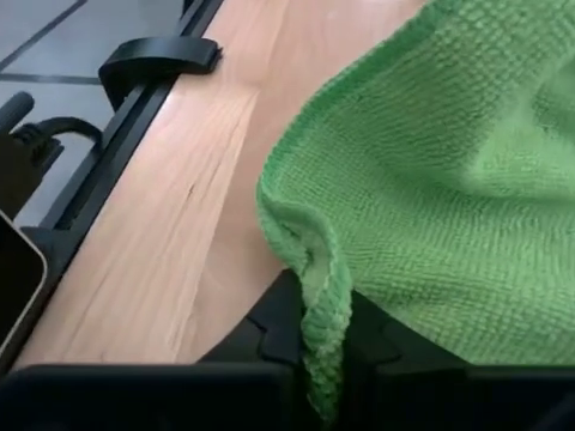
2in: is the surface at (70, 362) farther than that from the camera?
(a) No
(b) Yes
(b) Yes

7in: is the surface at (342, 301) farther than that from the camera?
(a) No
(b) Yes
(a) No

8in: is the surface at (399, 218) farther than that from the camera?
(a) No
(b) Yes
(a) No

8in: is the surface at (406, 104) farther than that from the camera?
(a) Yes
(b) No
(b) No

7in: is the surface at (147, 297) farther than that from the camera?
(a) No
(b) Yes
(a) No

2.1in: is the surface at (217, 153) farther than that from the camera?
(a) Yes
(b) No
(a) Yes

